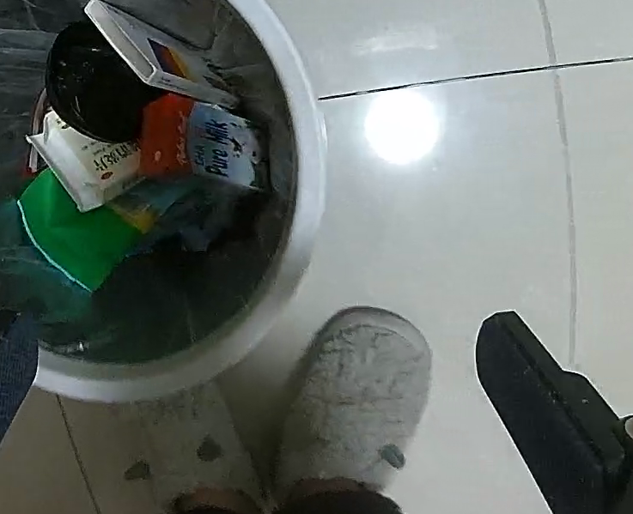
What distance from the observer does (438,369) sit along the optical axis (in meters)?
0.49

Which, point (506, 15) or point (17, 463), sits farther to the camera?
point (17, 463)

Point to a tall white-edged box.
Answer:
(149, 50)

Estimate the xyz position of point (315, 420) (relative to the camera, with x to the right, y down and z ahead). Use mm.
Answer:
(2, 146, 460)

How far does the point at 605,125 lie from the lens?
432mm

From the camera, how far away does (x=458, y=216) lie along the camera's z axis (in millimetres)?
452

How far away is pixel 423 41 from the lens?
0.41 meters

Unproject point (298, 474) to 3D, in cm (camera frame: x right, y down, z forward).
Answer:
(-1.2, 19.9, 45.8)

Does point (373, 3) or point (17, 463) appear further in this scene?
point (17, 463)

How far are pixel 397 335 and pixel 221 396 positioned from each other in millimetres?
175

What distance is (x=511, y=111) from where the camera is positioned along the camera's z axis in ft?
1.41

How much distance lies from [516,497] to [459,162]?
0.38m

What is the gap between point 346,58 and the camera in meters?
0.42

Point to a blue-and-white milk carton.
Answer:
(226, 153)

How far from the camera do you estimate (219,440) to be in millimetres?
485

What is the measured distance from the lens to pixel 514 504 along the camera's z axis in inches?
21.11

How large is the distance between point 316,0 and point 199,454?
1.385 ft

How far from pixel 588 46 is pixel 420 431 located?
393 millimetres
